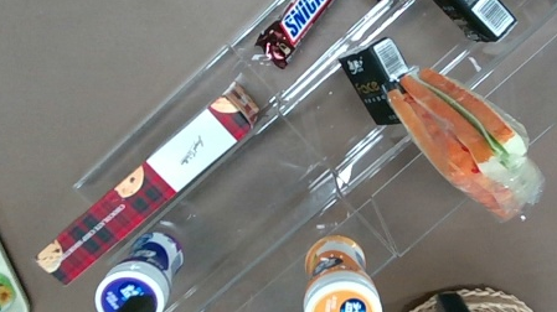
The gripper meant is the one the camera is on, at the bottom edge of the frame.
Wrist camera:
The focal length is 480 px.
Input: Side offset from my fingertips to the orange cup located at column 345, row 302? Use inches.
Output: right: 0.8 inches
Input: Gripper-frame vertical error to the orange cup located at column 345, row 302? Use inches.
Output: down: 3.3 inches
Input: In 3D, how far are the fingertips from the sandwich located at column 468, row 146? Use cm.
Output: about 18.1 centimeters
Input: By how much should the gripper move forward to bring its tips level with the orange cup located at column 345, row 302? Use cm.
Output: about 16.3 centimeters
